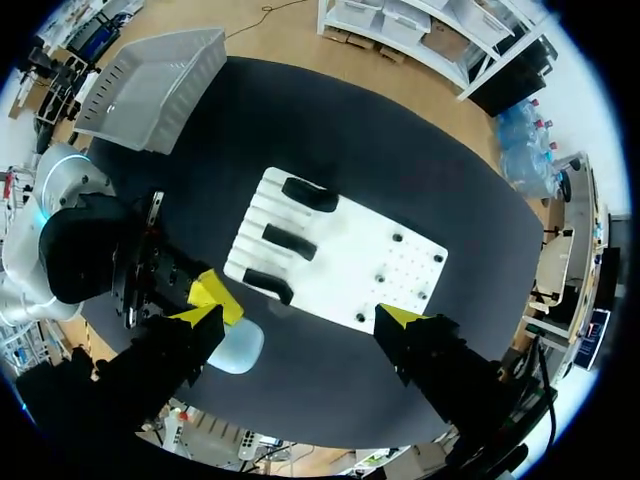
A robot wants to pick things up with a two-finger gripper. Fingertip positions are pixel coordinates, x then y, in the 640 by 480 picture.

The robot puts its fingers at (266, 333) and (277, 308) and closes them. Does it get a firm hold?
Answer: No

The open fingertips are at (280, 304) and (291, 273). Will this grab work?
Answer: Yes

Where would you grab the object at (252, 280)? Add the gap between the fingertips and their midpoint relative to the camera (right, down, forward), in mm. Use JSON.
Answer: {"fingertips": [[263, 295], [276, 267]], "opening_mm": 42, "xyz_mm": [-47, 61, 260]}

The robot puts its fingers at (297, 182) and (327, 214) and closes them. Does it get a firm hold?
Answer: No

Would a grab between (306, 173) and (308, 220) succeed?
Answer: Yes

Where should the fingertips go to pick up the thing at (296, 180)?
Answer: [[301, 215], [316, 180]]

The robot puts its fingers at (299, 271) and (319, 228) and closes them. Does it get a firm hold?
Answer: Yes

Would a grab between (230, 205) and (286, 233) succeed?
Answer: No

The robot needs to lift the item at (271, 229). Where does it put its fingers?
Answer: [[283, 256], [296, 225]]

